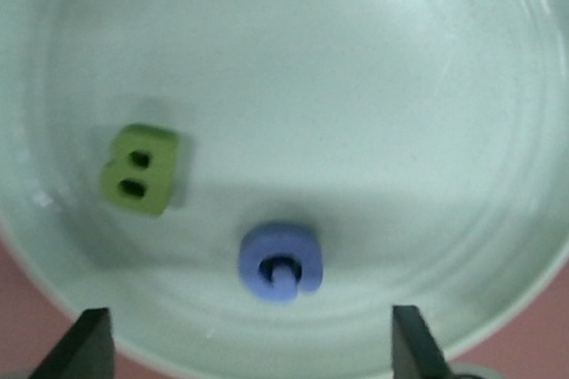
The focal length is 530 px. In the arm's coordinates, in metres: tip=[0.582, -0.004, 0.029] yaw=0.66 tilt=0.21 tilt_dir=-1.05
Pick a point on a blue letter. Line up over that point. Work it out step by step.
Blue letter: at (282, 261)
Spot straight below the gripper: (258, 262)
Gap right in the image ≈ 0.009 m
Gap up in the image ≈ -0.002 m
Image right, in the arm's axes = (cos(yaw), sin(yaw)) = (cos(0.66), sin(0.66)) = (0.790, 0.613)
Image up, in the arm's axes = (-sin(yaw), cos(yaw)) = (-0.613, 0.790)
Move = gap right * image right + gap up * image up = 0.009 * (0.790, 0.613) + (-0.002) * (-0.613, 0.790) = (0.008, 0.004) m
New position = tip + move = (0.582, -0.004) + (0.008, 0.004) = (0.590, 0.000) m
Length of the move = sqrt(0.008^2 + 0.004^2) = 0.009 m
Lined up to begin with (within 0.02 m)? 0.009 < 0.02, so yes
